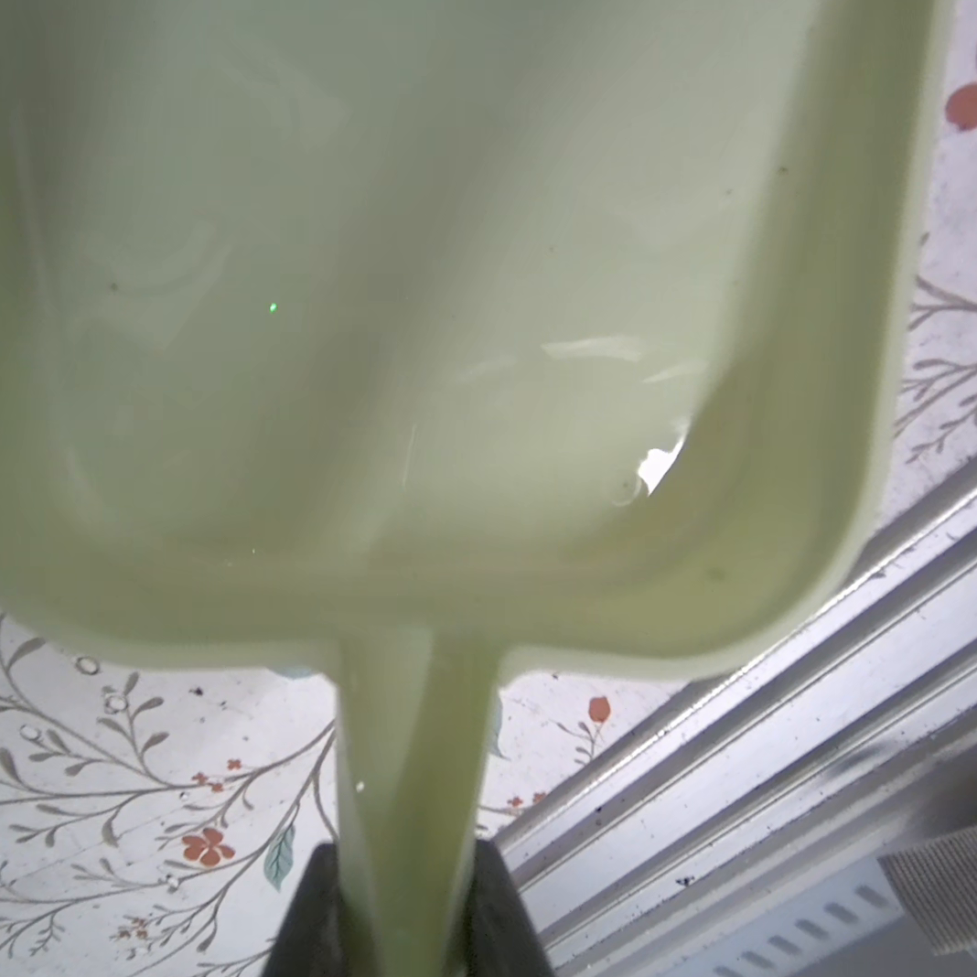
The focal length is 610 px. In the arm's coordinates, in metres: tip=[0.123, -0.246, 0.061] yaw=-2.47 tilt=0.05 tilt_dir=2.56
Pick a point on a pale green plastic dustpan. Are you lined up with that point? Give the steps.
Pale green plastic dustpan: pixel (403, 298)
Going straight down, the gripper lands at: (393, 622)
Gap right in the picture ≈ 0.002 m
Gap up in the picture ≈ 0.071 m
Picture right, in the arm's axes = (cos(yaw), sin(yaw)) = (cos(-2.47), sin(-2.47)) = (-0.783, -0.622)
Picture up, in the arm's axes = (-sin(yaw), cos(yaw)) = (0.622, -0.783)
Move = gap right × picture right + gap up × picture up = 0.002 × (-0.783, -0.622) + 0.071 × (0.622, -0.783) = (0.043, -0.057) m
New position = tip + move = (0.123, -0.246) + (0.043, -0.057) = (0.166, -0.303) m
Length of the move = √(0.043² + (-0.057)²) = 0.071 m
Lined up (within 0.02 m)? 0.071 ≥ 0.02, so no
